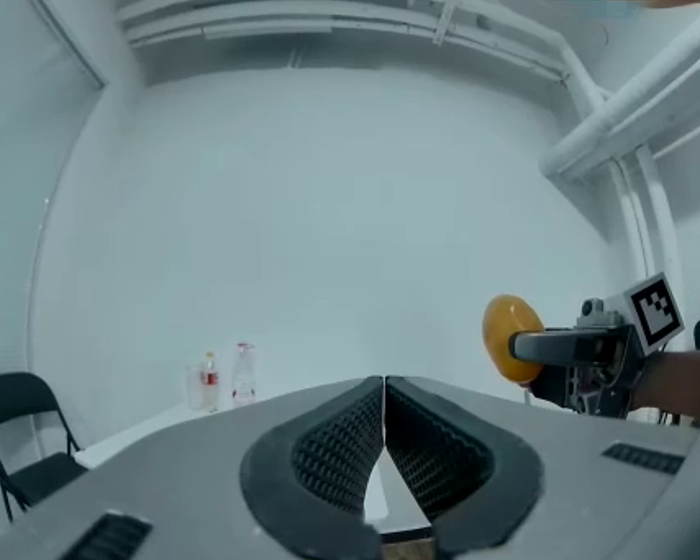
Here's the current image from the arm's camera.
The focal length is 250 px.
Find the fruit. Give the pixel, then the depth in cm. Answer None if you can't see it. -> 510,338, 19.3cm
